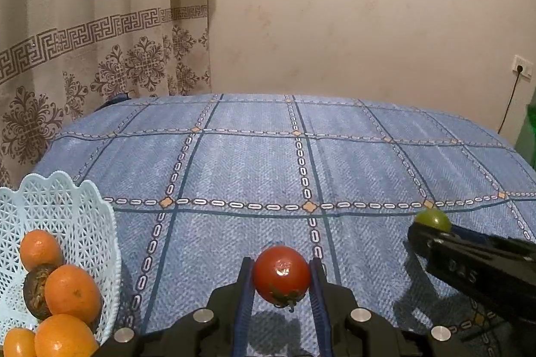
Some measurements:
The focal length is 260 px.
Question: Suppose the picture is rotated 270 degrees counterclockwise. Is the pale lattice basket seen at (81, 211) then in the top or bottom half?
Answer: Top.

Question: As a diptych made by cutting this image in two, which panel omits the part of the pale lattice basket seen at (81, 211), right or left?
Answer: Right.

